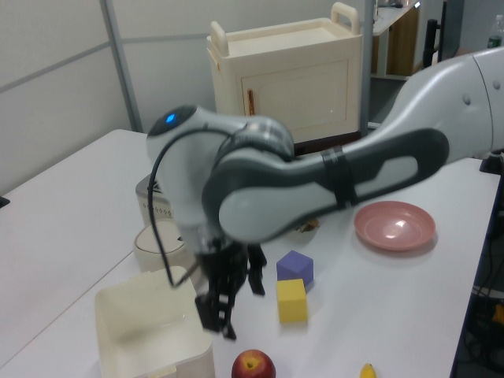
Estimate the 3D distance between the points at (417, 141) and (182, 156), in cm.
26.1
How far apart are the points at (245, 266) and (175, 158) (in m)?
0.227
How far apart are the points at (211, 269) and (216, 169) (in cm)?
19.6
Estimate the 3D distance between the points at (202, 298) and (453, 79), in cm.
41.9
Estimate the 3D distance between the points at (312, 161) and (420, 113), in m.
0.121
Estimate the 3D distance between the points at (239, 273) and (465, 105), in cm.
39.0
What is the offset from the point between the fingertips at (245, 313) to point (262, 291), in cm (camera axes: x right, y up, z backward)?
2.8, 3.1, -1.9
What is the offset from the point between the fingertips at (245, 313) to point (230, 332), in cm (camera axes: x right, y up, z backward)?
-2.2, -1.7, 4.4
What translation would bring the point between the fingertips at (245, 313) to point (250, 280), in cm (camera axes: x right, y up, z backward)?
0.7, 4.9, -1.9
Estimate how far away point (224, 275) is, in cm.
66.9
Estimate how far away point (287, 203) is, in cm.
49.3
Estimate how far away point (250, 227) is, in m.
0.500
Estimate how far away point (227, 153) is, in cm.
53.7
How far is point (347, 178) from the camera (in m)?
0.487
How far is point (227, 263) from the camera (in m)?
0.660
